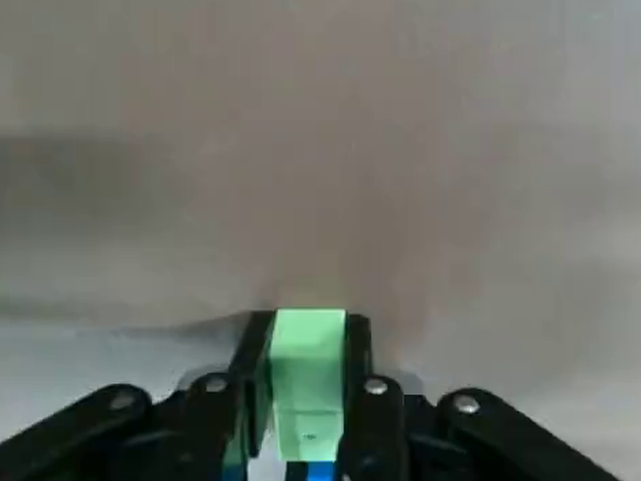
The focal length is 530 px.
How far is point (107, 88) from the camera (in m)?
0.13
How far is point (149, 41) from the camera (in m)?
0.12
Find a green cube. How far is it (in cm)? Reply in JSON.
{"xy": [310, 378], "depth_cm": 13.9}
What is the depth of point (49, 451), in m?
0.09
